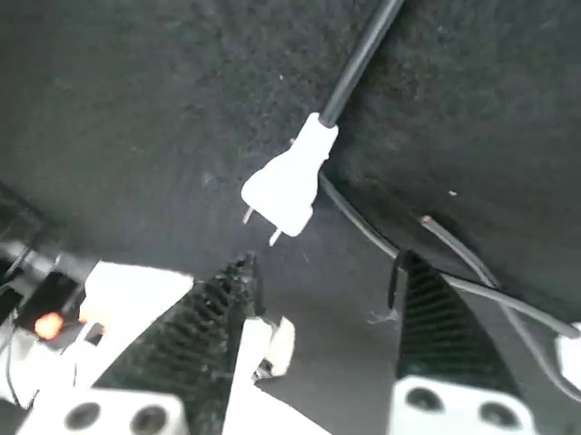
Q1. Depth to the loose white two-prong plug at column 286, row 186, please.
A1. 133 millimeters

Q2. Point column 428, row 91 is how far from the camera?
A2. 111 millimeters

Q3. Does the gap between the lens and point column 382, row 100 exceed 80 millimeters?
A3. Yes

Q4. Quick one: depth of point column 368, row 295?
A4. 182 millimeters

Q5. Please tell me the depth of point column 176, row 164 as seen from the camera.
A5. 152 millimeters

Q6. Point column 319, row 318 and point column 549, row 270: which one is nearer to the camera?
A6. Point column 549, row 270

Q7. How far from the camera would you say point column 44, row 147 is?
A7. 161 millimeters

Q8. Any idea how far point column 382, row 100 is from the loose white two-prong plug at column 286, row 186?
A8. 39 millimeters

